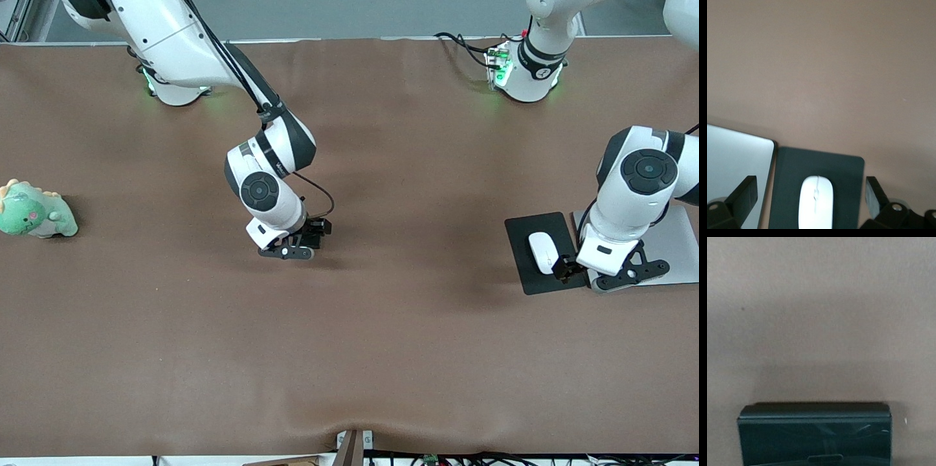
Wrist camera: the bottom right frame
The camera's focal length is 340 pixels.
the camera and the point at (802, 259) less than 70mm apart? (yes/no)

No

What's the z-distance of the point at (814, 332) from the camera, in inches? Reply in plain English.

The camera is separated from the point at (814, 332) by 6.2in.

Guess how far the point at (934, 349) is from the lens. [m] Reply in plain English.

The point at (934, 349) lies at roughly 0.154m from the camera.

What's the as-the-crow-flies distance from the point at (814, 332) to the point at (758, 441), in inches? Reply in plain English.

The distance of the point at (814, 332) from the point at (758, 441) is about 2.2in.

